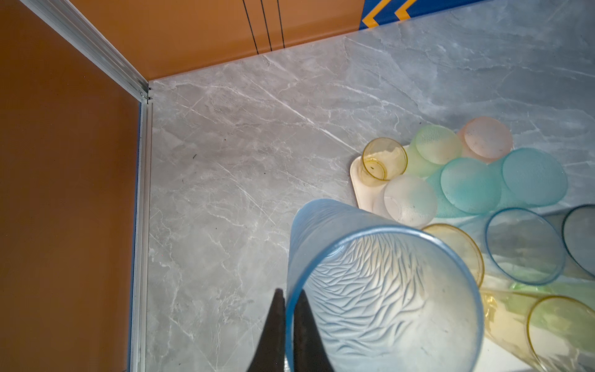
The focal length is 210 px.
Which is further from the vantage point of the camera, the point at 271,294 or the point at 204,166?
the point at 204,166

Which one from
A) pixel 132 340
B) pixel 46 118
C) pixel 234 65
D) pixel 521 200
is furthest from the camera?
pixel 234 65

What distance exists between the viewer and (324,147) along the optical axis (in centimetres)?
45.8

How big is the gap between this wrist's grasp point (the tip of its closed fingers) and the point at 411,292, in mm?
71

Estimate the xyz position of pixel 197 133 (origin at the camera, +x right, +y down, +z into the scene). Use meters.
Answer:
(-0.221, -0.109, 0.502)

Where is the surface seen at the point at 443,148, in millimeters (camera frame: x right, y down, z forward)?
(254, -51, 345)

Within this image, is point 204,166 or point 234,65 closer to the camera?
point 204,166

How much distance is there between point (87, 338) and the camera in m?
0.359

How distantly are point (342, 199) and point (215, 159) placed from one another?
29.4 centimetres

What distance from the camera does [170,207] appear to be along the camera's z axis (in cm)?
46.0

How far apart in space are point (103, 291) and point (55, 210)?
6.42 inches

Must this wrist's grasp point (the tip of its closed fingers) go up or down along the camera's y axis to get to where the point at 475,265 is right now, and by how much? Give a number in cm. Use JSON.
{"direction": "down", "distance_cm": 4.1}

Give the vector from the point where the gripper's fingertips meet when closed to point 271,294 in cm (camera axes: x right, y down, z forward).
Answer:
(-3.3, 14.6, 29.7)

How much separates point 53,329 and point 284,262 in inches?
14.42

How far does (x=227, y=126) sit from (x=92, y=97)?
0.945 ft

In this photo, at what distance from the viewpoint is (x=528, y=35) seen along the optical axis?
47.7 cm

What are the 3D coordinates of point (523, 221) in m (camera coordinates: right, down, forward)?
(0.290, 0.046, 0.259)

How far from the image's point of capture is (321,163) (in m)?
0.449

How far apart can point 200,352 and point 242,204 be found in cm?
26.1

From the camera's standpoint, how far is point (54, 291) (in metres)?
0.327

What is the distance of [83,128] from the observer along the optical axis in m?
0.422

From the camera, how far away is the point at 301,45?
1.772 feet

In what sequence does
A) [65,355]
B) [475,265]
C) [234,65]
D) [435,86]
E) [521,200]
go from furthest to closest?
1. [234,65]
2. [435,86]
3. [65,355]
4. [521,200]
5. [475,265]

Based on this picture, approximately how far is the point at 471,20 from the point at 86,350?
102.1 cm

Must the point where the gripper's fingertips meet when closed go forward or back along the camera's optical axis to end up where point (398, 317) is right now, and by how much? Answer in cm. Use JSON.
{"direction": "forward", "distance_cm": 1.8}

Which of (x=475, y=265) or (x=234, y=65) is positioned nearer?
(x=475, y=265)

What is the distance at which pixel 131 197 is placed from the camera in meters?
0.503
